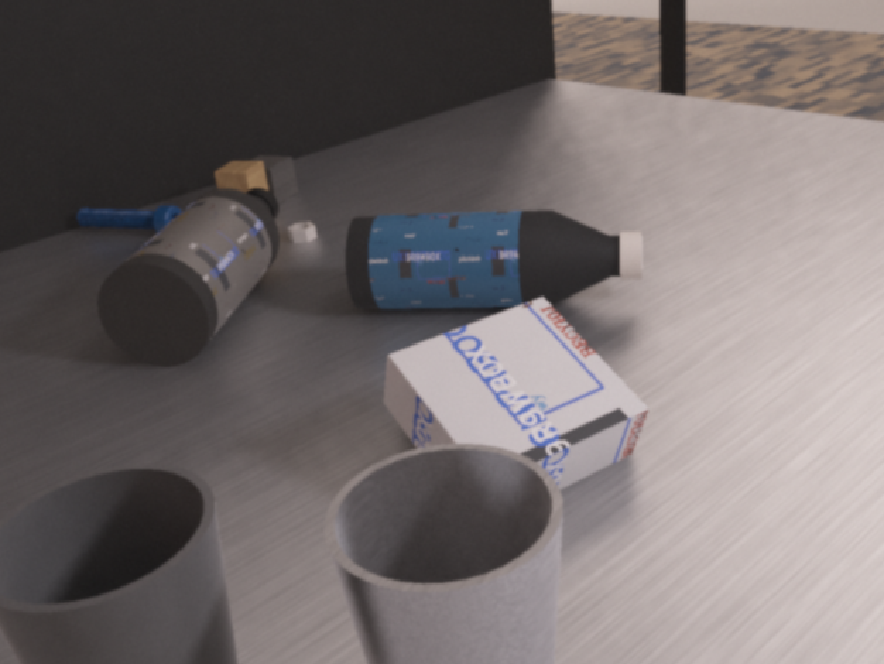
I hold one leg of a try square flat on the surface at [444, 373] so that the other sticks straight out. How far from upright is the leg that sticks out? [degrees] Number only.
22
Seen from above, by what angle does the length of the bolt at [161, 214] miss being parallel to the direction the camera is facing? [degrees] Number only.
66
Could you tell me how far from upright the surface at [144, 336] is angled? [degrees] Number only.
0
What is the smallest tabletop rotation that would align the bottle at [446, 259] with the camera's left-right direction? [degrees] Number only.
11
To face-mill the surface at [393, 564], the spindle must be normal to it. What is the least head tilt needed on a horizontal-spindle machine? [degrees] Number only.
6
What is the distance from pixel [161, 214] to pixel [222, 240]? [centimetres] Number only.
20.6
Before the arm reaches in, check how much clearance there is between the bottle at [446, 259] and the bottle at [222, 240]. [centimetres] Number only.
7.1
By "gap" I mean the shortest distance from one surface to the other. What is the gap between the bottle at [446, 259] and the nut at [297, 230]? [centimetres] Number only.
11.8
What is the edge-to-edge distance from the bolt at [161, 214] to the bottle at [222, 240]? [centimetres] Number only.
8.3
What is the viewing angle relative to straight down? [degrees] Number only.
64
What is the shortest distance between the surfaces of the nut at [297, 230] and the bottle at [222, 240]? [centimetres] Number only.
1.7
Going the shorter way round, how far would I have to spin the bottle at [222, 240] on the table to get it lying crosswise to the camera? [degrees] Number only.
80
